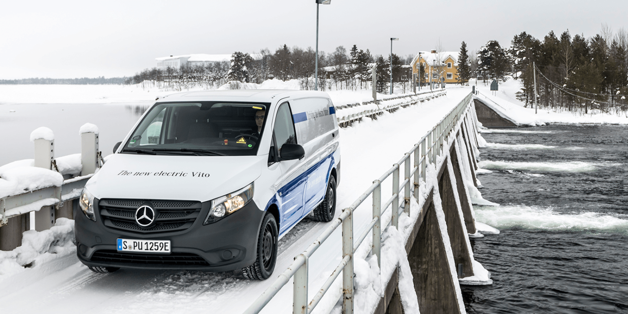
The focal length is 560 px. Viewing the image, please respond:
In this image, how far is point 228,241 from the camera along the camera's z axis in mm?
4934

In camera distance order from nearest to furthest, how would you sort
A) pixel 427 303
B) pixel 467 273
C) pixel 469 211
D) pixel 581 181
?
pixel 427 303, pixel 467 273, pixel 469 211, pixel 581 181

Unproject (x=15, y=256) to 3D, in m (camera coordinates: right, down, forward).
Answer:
(-3.02, 1.01, 5.69)

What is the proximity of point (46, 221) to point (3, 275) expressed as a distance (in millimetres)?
862

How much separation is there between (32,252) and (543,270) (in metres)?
13.0

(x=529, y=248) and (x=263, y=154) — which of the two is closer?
(x=263, y=154)

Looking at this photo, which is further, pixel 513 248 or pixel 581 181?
pixel 581 181

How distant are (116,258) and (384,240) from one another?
113 inches

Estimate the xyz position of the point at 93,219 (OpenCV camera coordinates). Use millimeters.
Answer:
(-2002, 568, 5098)

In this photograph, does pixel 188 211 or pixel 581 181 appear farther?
pixel 581 181

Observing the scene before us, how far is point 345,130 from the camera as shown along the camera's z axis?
2400 cm

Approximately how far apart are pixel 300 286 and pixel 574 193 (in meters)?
24.3

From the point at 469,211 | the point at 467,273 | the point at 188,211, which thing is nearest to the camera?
the point at 188,211

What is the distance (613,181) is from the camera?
27.6 meters

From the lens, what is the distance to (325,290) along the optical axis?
3463 millimetres

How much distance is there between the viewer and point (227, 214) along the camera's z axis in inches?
194

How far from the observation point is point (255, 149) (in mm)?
5812

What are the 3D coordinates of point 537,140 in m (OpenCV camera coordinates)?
(19.76, -1.49, 49.59)

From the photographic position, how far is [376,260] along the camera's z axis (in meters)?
5.38

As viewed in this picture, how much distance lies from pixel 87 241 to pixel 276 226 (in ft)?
5.83

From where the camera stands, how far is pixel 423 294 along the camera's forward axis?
33.7 ft

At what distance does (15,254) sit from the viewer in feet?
18.6

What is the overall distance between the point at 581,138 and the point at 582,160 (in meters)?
16.0
